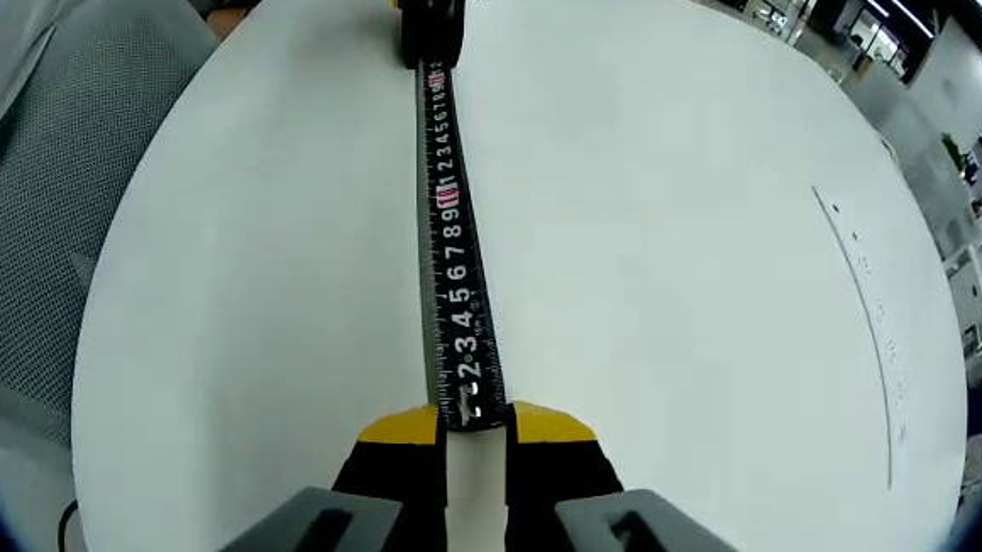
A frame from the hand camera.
camera-to-black tape measure distance ... 141 mm
width of the black tape measure in scene ... 23 mm
